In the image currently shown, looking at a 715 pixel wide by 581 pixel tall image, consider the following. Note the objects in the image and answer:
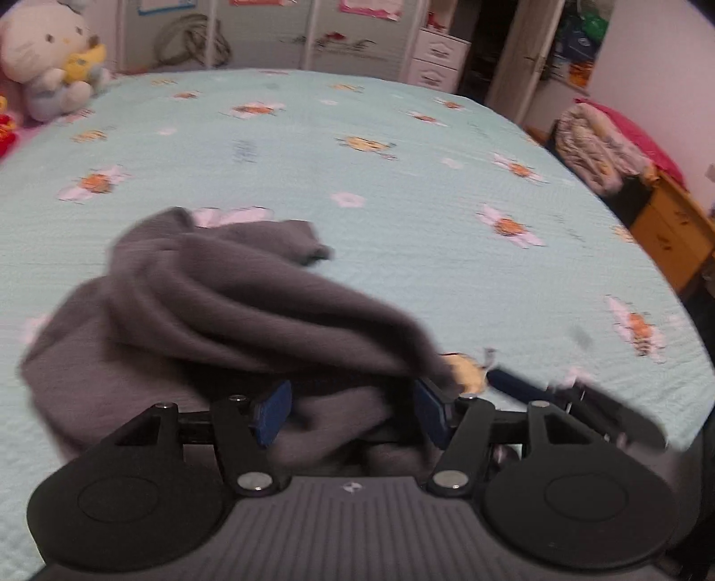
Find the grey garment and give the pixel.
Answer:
(214, 313)

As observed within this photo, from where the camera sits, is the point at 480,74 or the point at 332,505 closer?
the point at 332,505

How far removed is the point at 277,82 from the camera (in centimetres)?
99.0

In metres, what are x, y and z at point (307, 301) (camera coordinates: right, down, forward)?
(-0.025, -0.001, 0.184)

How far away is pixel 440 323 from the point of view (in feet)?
1.24

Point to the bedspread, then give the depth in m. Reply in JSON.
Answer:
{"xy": [402, 179], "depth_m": 0.605}

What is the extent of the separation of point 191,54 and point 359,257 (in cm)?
228.1

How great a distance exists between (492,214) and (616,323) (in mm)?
317

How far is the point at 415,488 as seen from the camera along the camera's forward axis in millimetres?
60

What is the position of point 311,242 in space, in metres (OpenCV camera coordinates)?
(-0.049, -0.074, 0.403)

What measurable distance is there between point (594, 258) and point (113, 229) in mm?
894

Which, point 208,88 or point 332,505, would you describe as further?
point 208,88

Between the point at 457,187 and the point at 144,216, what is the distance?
1.905 ft

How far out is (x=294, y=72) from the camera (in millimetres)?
1153

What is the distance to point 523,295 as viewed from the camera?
443 millimetres

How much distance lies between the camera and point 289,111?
0.78 meters

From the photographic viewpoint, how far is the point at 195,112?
2.326 ft

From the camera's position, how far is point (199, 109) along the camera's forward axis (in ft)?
2.38

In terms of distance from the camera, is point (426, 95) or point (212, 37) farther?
point (212, 37)
